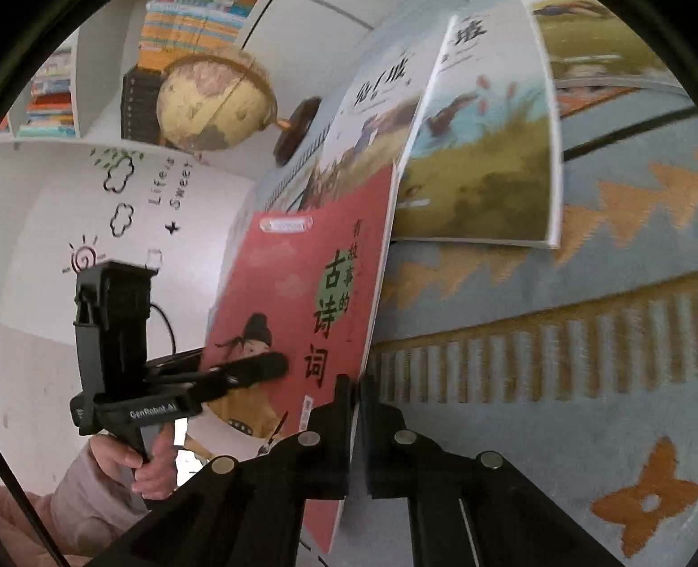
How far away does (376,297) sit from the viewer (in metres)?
0.130

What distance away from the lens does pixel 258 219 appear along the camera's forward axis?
225 millimetres

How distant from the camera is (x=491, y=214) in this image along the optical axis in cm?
9.3

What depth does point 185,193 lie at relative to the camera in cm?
162.4

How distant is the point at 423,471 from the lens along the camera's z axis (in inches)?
2.34

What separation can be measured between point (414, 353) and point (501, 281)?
0.164 ft

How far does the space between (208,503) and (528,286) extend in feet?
0.377

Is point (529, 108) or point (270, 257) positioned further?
point (270, 257)

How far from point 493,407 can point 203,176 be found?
7.089ft

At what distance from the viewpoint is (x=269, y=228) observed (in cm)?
21.9

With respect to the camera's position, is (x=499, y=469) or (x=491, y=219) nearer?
(x=499, y=469)

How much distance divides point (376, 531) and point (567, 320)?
132 millimetres

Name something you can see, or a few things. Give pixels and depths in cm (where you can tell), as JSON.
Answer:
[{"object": "filled bookshelf", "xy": [50, 93]}, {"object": "globe", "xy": [211, 101], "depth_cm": 27.7}, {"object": "picture books", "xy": [481, 151], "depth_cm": 10.1}, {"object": "blue patterned rug", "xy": [570, 398], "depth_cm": 5.8}, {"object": "red book", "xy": [292, 286], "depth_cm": 19.1}]

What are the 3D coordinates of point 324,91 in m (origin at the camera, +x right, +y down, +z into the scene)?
(-0.040, -0.318, 0.374)

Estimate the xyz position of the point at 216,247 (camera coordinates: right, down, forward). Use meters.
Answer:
(-0.878, -0.255, 1.685)

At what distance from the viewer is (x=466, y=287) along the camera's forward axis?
10.3 centimetres

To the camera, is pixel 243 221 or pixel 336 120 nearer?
pixel 336 120

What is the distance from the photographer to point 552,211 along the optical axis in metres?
0.072
